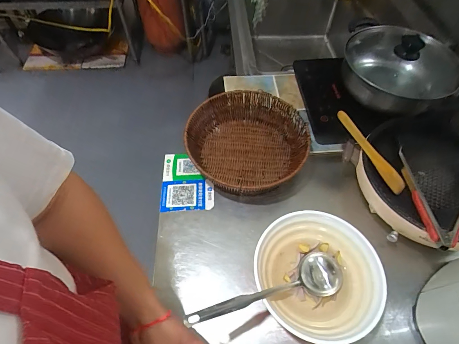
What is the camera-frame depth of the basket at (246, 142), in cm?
69.5
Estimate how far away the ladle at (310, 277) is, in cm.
46.0
